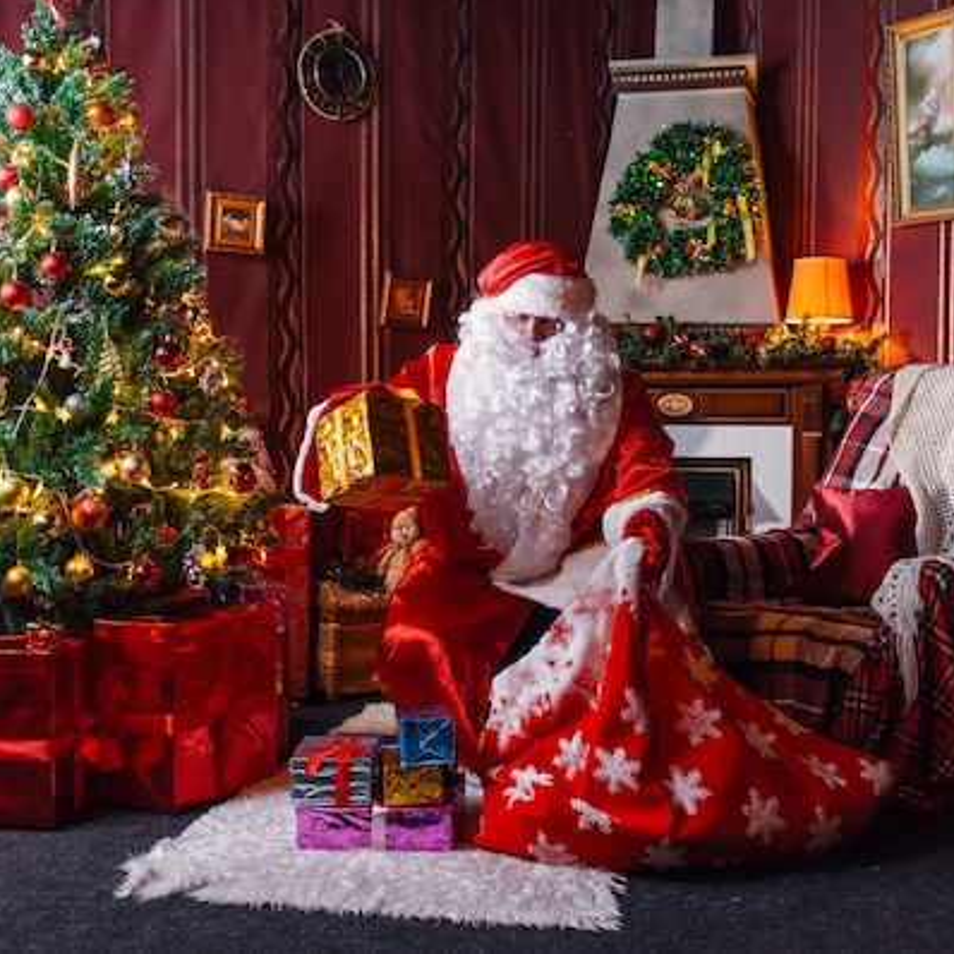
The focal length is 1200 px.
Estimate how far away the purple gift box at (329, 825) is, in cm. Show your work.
Edges: (295, 829), (372, 829)
True size ≈ 18.2 cm
Apparent size = 372 − 295 = 77 px
Depth = focal length × true size ÷ apparent size = 1200 × 18.2 ÷ 77 = 283.6 cm
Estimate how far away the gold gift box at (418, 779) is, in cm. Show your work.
Edges: (380, 779), (447, 779)
True size ≈ 15.7 cm
Apparent size = 447 − 380 = 67 px
Depth = focal length × true size ÷ apparent size = 1200 × 15.7 ÷ 67 = 281.2 cm
